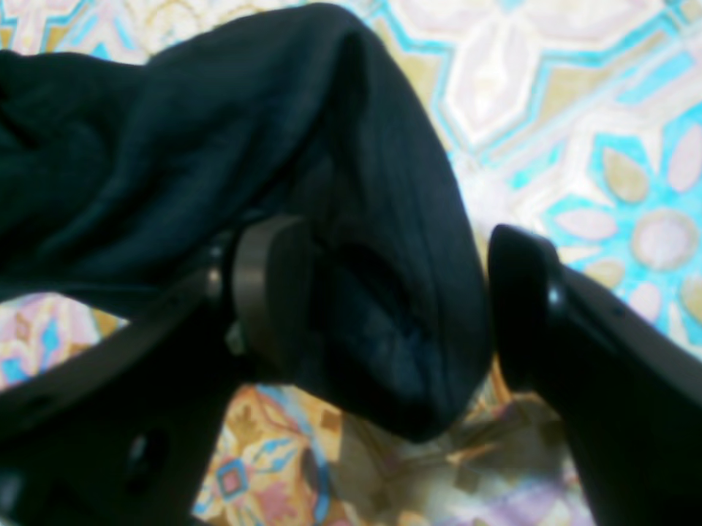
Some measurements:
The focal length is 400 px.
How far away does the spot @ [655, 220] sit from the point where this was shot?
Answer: 10.7 centimeters
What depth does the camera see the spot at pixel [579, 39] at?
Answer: 11.3 centimeters
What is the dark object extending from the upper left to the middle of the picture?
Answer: It is a piece of dark, folded fabric, possibly a garment.
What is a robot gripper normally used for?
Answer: Grasping and holding objects.
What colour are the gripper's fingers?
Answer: The gripper's fingers are black.
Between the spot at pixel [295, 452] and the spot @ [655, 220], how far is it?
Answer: 14.8 centimeters
